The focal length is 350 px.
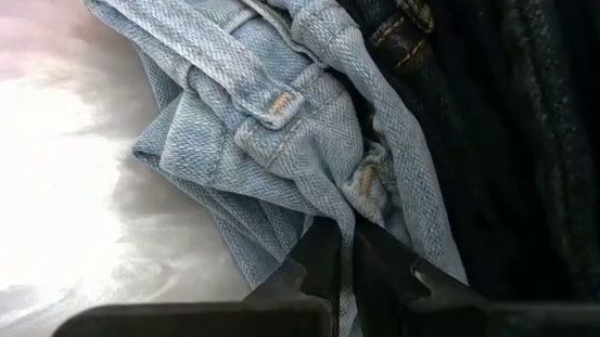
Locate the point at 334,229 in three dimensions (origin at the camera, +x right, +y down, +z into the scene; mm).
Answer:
(9, 16, 91)

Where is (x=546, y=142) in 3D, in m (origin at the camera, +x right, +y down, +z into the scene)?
(0.061, -0.006, 0.084)

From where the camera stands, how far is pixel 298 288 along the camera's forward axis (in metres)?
0.062

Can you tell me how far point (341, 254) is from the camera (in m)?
0.086

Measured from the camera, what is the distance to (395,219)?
98 mm

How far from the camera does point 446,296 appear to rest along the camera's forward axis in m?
0.058

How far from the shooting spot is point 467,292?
0.060m

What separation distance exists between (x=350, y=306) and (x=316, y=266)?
0.038 metres

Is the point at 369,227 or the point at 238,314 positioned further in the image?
the point at 369,227

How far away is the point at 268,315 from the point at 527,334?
0.087 feet

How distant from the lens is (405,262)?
7.1cm

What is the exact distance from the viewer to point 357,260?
3.45 inches

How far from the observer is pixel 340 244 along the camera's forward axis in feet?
0.276

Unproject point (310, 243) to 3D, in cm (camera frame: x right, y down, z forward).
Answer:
(0.3, 1.8, 8.3)

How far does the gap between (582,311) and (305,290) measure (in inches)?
1.55

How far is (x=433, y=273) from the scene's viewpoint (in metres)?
0.066

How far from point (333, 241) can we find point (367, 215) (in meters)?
0.015

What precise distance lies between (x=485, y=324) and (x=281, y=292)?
0.035 metres

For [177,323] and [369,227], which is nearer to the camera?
[177,323]

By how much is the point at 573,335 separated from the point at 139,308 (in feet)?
0.144
